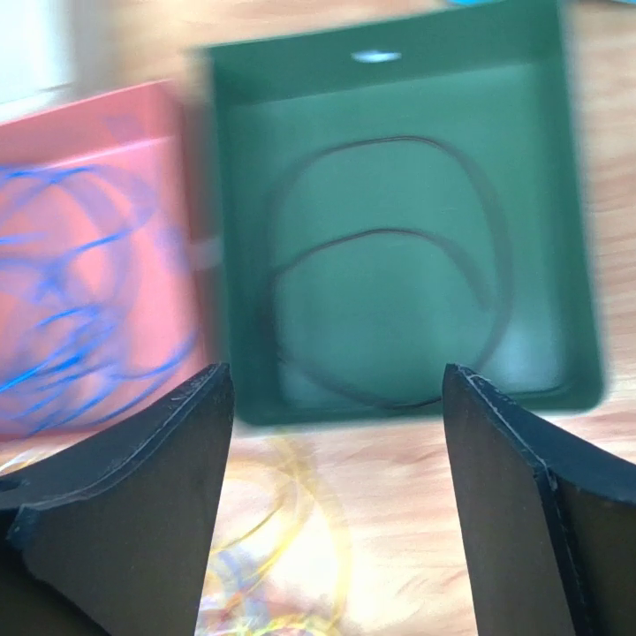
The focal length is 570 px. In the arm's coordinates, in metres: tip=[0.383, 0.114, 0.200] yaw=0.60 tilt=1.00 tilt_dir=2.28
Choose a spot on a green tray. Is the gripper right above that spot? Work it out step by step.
Green tray: at (573, 238)
Going straight down, the gripper lands at: (393, 381)
Error right in the picture: about 0.094 m
Error up in the picture: about 0.070 m
Picture right, in the arm's axes = (cos(yaw), sin(yaw)) = (cos(0.60), sin(0.60)) = (0.825, 0.565)
Picture up, in the arm's axes = (-sin(yaw), cos(yaw)) = (-0.565, 0.825)
Move = error right * picture right + error up * picture up = 0.094 * (0.825, 0.565) + 0.070 * (-0.565, 0.825) = (0.038, 0.111) m
Goal = tip + move = (0.383, 0.114) + (0.038, 0.111) = (0.421, 0.225) m
Distance to move = sqrt(0.038^2 + 0.111^2) = 0.117 m
Lined up (within 0.02 m)? 0.117 >= 0.02, so no
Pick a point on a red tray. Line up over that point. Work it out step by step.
Red tray: at (151, 132)
Going straight down, the gripper lands at: (393, 381)
Error right in the picture: about -0.145 m
Error up in the picture: about 0.153 m
Picture right, in the arm's axes = (cos(yaw), sin(yaw)) = (cos(0.60), sin(0.60)) = (0.825, 0.565)
Picture up, in the arm's axes = (-sin(yaw), cos(yaw)) = (-0.565, 0.825)
Move = error right * picture right + error up * picture up = -0.145 * (0.825, 0.565) + 0.153 * (-0.565, 0.825) = (-0.206, 0.044) m
Goal = tip + move = (0.383, 0.114) + (-0.206, 0.044) = (0.177, 0.158) m
Distance to move = sqrt((-0.206)^2 + 0.044^2) = 0.211 m
Lined up before moving (within 0.02 m)? 0.211 >= 0.02, so no
